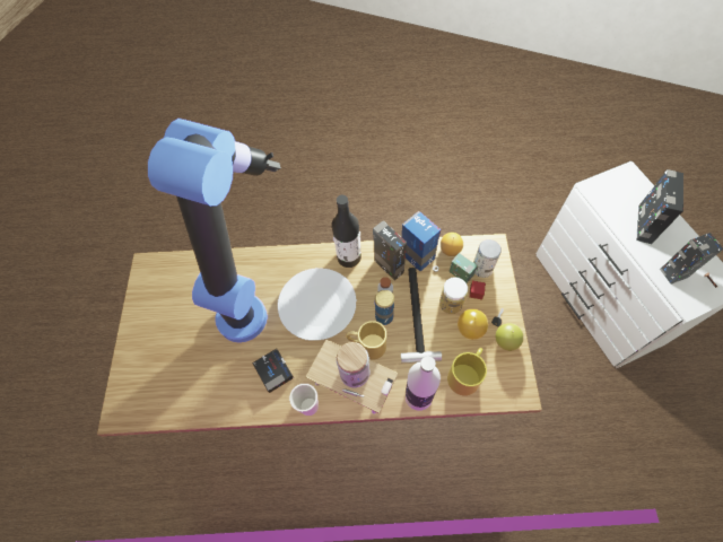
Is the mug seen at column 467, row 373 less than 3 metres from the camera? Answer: yes
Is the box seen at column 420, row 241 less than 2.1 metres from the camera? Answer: yes
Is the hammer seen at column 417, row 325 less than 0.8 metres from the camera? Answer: no
